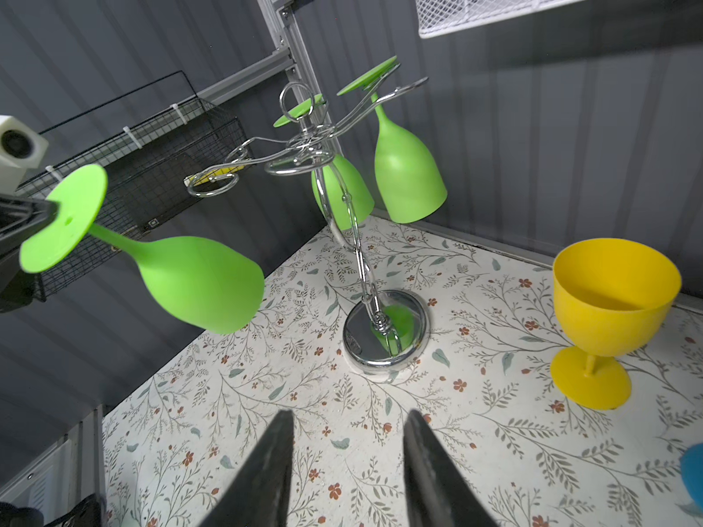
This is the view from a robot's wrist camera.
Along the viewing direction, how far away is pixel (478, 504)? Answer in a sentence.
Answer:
Pixel (478, 504) appears at a camera distance of 0.062 m.
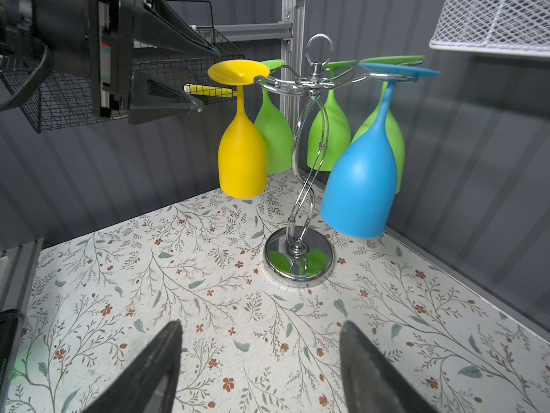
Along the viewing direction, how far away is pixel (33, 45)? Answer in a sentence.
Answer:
Pixel (33, 45) appears at a camera distance of 0.150 m.
